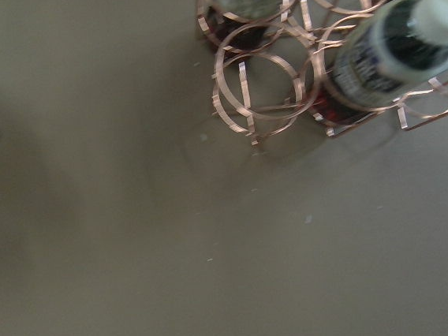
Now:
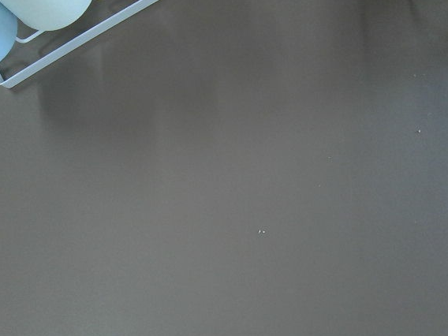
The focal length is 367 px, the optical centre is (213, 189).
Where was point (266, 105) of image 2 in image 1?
[72, 254]
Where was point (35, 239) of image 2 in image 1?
out of view
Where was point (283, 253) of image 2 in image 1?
out of view
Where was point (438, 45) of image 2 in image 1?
[212, 187]
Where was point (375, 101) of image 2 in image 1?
[166, 240]
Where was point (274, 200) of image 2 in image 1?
out of view
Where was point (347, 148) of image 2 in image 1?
[147, 284]
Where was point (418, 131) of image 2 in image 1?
[205, 261]
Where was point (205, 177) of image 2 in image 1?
[21, 329]
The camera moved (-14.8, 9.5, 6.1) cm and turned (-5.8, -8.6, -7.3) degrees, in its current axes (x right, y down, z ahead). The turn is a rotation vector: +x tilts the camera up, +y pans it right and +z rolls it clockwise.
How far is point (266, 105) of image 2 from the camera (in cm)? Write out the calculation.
Same point in image 1: (72, 254)
Lens distortion: small
With the camera's turn undone = (72, 254) rotated by (5.8, 8.6, 7.3) degrees = (129, 200)
Shift in x = 129 − 266 = -137 px
Pixels from centre = 129 − 213 = -84 px
Depth = (focal length × move right − pixels from centre × move ahead) / shift = (367 × (-14.8) − (-84) × 6.1) / (-137) = (-5431.6 − (-512.4)) / (-137) = -4919.2 / (-137) = 35.9 cm
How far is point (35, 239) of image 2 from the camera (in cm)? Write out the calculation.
Same point in image 1: out of view, so can't triangulate
Estimated depth ≈ 38.0 cm
